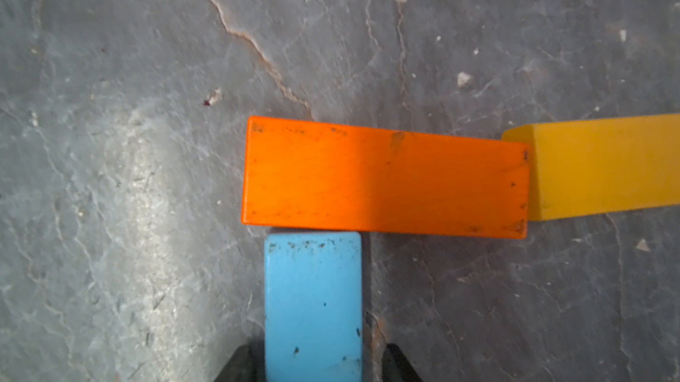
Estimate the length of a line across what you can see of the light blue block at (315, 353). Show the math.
Physical size: about 2.9 cm
Edge pixels: (265, 353), (362, 353)
Size in the image = 362 - 265 = 97 px
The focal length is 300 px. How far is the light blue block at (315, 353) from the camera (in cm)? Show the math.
Depth = focal length * physical size / size in the image = 300 * 2.9 / 97 = 9.0 cm
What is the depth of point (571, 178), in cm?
9.9
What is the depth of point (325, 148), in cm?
8.9
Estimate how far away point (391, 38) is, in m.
0.11
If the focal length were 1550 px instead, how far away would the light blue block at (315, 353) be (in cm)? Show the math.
Depth = focal length * physical size / size in the image = 1550 * 2.9 / 97 = 46.3 cm
